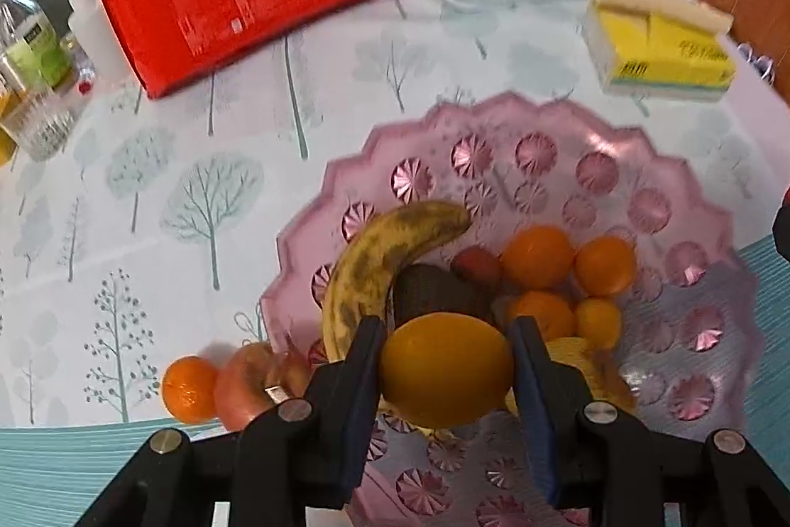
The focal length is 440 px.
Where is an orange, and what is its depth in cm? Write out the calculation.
Position in the image: (539, 255)
Opposite edges: (506, 274), (569, 242)
Size in pixels = √((569 - 506)² + (274 - 242)²) = 71 px
Real size ≈ 4.3 cm
Depth = focal length · real size / size in pixels = 440 · 4.3 / 71 = 26.6 cm
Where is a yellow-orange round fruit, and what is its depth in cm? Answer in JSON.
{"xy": [444, 364], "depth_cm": 10.0}
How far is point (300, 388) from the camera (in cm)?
19.7
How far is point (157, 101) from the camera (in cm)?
38.7
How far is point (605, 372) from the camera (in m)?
0.19
